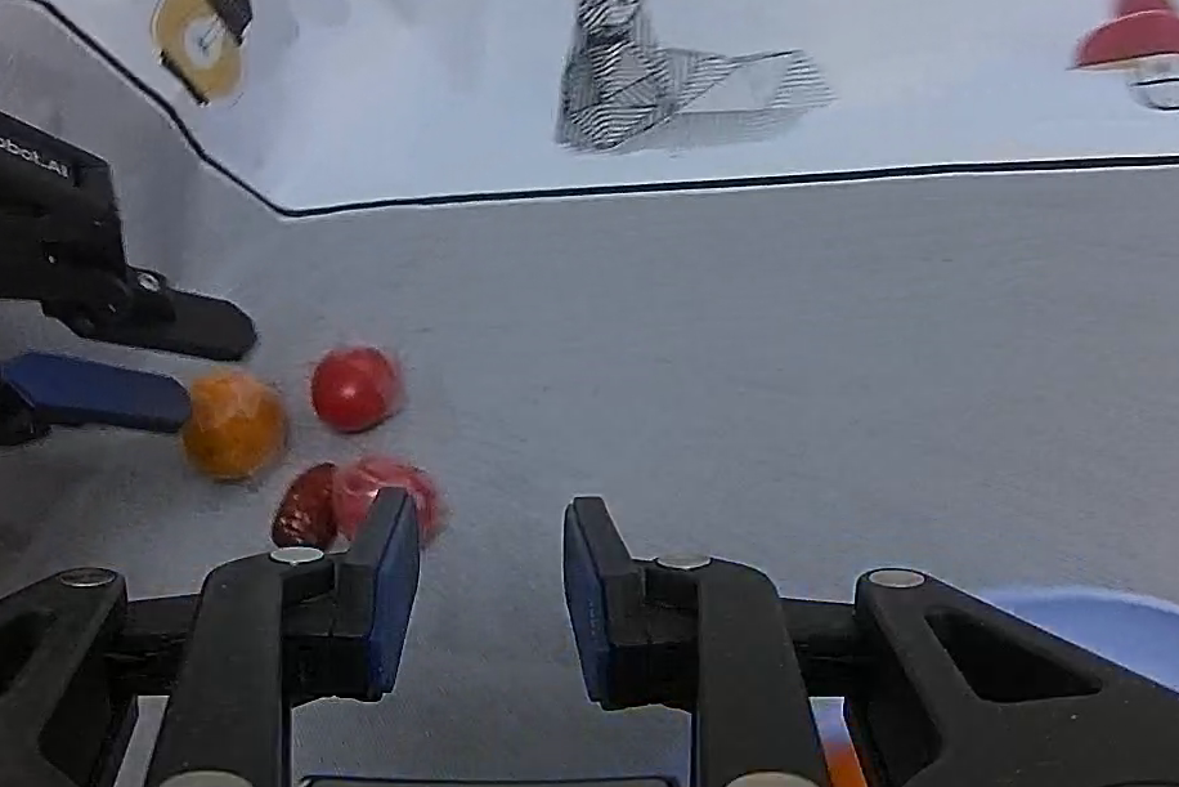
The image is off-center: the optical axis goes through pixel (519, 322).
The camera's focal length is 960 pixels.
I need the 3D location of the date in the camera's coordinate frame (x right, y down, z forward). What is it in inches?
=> -2.3, 2.7, 11.7
